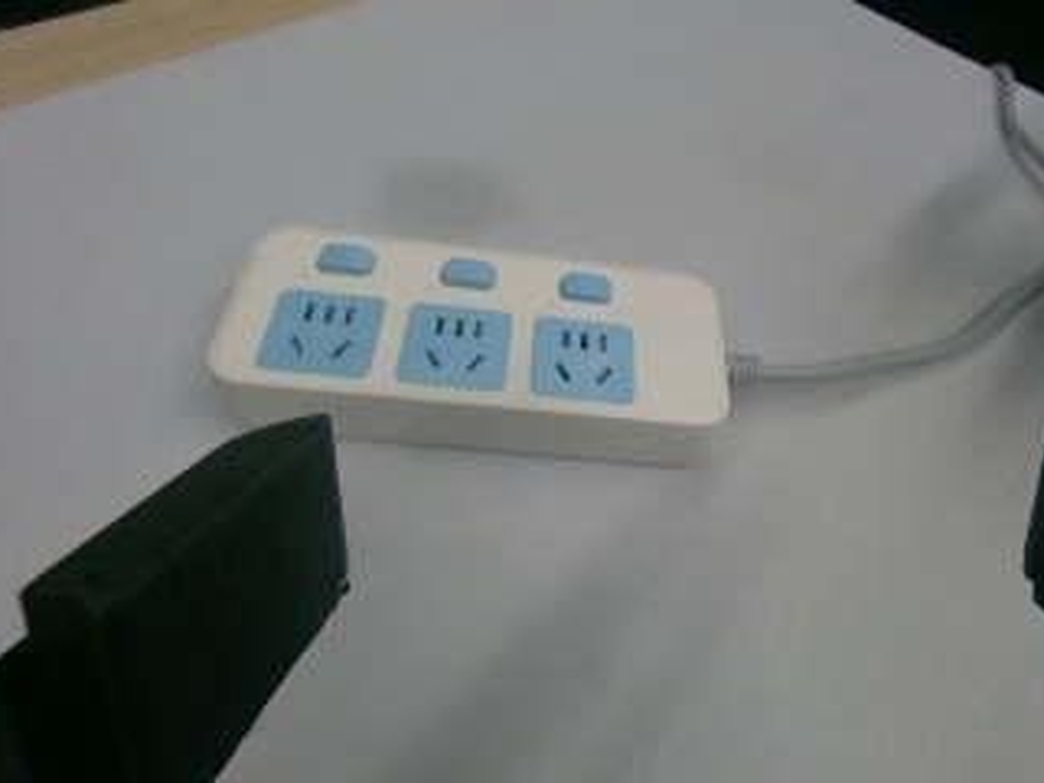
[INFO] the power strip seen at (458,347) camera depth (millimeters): 234
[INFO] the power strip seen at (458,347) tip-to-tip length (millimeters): 165
